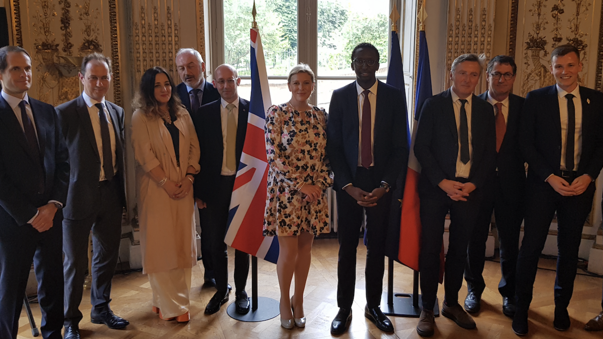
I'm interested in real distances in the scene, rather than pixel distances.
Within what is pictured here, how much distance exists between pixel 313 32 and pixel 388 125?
237cm

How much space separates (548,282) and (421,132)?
6.06 feet

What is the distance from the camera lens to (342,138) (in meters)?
3.02

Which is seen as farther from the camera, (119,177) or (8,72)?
(119,177)

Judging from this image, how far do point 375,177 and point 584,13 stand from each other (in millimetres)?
2553

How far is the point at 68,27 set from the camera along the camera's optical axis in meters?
4.04

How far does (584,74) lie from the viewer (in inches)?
164

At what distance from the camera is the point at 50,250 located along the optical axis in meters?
2.78

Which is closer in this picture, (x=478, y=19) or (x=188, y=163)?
(x=188, y=163)

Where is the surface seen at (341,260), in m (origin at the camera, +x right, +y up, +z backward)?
(0.24, -0.55, -3.13)

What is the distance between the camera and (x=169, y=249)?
3255mm

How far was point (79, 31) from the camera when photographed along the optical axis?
4.07 metres

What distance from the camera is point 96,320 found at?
3.33 m

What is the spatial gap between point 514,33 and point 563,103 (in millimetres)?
1604

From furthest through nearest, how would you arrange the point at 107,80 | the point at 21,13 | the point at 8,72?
the point at 21,13, the point at 107,80, the point at 8,72

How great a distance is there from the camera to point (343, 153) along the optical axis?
3.03 m

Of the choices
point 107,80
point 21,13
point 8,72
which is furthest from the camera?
point 21,13

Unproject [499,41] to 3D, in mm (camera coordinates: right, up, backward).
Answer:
(1712, 1109, -4414)

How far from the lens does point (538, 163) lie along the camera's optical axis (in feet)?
9.77

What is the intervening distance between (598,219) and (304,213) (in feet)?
9.28

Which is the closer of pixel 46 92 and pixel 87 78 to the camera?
pixel 87 78

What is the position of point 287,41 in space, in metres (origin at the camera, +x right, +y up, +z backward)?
(-0.13, 1.26, -5.13)

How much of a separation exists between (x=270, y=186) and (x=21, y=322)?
183cm
